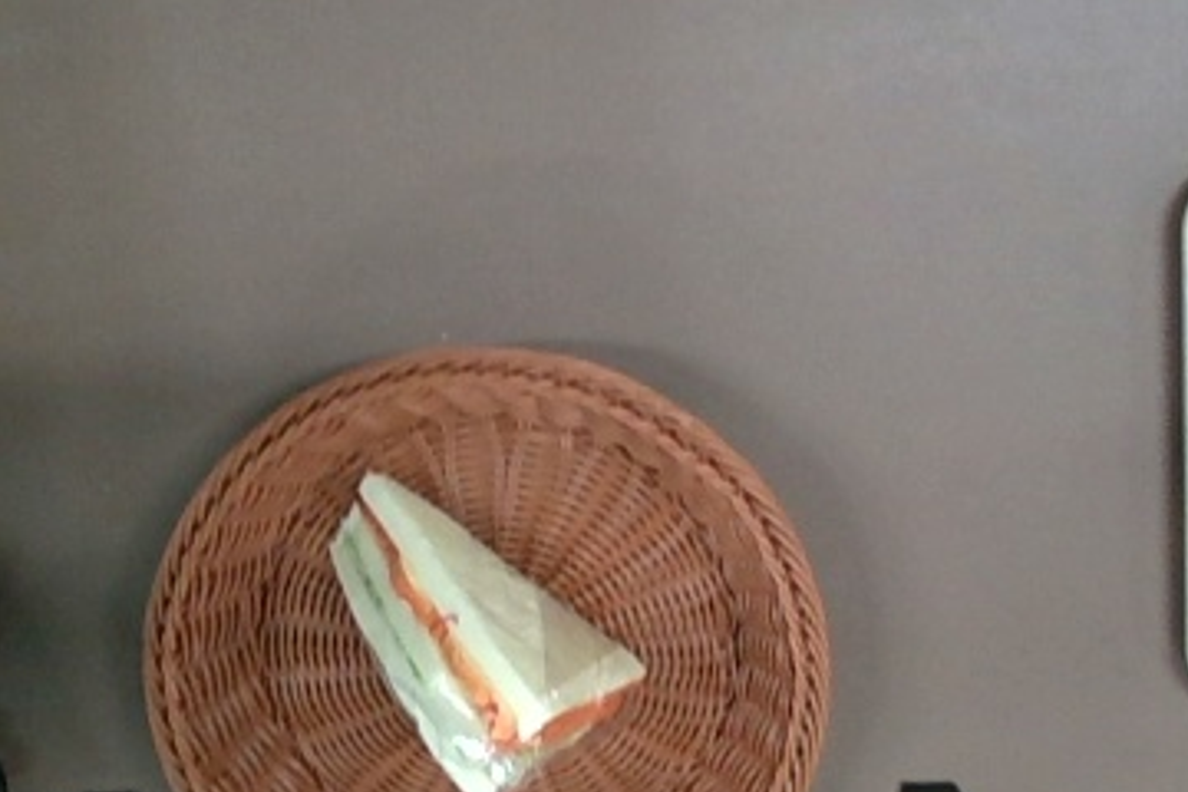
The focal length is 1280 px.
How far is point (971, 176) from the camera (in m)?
0.570
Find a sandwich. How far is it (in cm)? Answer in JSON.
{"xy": [499, 671], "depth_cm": 48.6}
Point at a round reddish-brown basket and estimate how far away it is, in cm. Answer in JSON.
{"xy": [582, 473], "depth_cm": 57.7}
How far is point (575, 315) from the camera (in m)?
0.577
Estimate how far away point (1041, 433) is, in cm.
59.2
